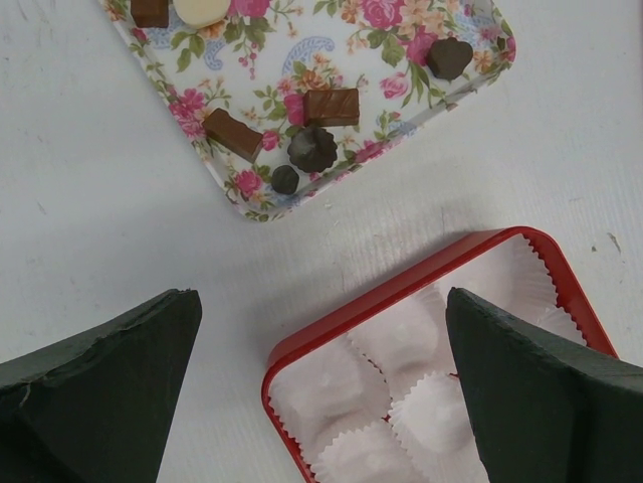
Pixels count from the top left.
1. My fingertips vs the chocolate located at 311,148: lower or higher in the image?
lower
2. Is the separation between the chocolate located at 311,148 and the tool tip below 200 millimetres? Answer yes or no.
yes
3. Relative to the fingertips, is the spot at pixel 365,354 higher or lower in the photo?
lower
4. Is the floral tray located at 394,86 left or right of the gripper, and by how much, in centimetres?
right by 4.7 centimetres
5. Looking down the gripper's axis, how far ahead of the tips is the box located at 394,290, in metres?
0.057 metres
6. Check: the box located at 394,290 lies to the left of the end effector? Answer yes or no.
no
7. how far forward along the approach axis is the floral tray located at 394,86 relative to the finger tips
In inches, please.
7.3 inches
